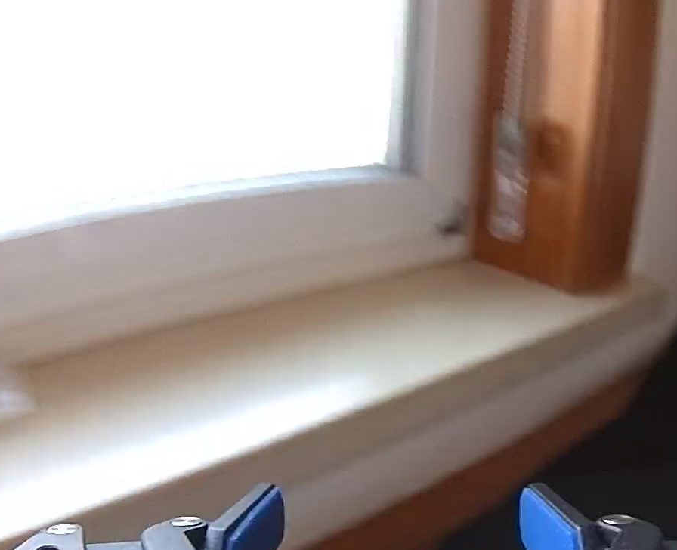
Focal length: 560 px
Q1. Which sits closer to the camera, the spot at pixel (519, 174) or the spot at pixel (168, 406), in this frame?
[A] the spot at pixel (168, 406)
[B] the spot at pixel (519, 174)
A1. [A]

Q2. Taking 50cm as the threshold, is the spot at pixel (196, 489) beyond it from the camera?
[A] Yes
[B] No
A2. [B]

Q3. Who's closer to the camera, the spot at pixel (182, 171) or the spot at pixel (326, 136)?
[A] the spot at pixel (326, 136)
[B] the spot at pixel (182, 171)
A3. [B]

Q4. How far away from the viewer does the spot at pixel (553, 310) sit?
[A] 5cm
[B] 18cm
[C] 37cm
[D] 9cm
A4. [C]

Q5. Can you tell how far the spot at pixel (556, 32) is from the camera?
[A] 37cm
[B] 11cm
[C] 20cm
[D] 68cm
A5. [A]

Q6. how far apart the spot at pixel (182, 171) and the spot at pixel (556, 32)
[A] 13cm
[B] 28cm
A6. [B]

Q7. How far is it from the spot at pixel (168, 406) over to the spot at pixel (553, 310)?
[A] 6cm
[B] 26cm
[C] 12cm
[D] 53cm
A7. [B]

